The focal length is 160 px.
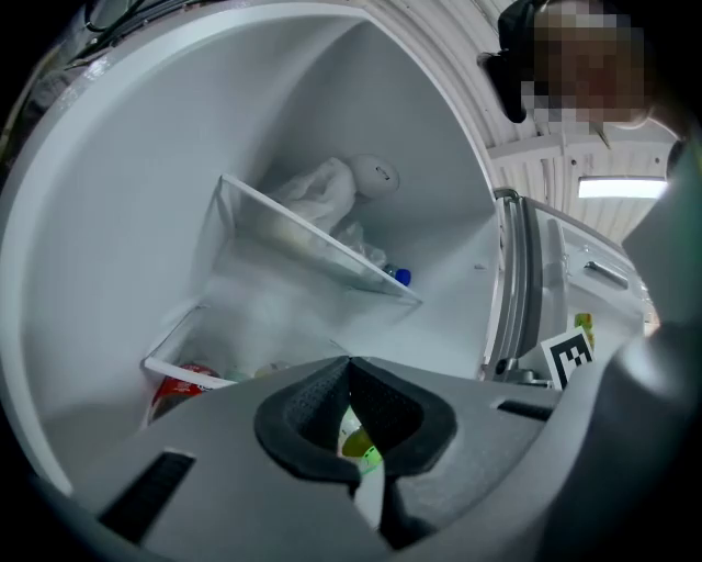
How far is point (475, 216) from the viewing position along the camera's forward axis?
31.4 cm

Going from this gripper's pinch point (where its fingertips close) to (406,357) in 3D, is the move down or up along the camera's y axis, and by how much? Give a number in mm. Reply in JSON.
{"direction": "down", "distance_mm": 117}

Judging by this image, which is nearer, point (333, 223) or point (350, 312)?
point (333, 223)

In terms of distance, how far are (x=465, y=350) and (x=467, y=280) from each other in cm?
13.6

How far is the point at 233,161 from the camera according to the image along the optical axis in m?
0.15

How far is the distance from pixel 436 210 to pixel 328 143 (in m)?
0.29

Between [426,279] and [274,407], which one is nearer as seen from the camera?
[274,407]

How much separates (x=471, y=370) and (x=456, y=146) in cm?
38.9

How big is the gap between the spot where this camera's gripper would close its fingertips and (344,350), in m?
0.39

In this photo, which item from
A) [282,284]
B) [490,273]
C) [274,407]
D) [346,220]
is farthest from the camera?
[282,284]

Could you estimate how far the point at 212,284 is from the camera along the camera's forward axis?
34.0 cm

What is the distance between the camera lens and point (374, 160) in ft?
0.95

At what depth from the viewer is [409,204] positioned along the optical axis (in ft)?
1.25

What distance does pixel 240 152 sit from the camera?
0.15 meters

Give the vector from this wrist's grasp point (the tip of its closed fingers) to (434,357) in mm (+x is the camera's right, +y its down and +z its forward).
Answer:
(157, 100, 175)

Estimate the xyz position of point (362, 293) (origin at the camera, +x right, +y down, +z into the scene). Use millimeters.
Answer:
(38, 46, 513)

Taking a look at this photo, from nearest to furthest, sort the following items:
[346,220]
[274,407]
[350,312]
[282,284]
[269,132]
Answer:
[274,407] < [269,132] < [346,220] < [282,284] < [350,312]

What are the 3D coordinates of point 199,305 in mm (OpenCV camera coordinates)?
(-331, 59, 287)

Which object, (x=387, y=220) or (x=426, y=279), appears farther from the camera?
(x=387, y=220)

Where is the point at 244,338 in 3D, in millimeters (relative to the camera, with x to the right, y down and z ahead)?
(-282, 159, 383)

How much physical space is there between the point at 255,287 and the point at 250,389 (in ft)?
1.31

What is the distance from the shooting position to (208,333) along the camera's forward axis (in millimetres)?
330

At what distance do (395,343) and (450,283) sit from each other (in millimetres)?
181

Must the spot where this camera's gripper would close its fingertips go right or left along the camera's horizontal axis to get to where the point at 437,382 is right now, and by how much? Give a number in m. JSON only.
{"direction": "right", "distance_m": 0.034}

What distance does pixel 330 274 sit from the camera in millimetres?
505

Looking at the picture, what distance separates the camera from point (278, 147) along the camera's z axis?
28.2 cm

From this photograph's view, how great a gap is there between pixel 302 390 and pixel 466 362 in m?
0.30
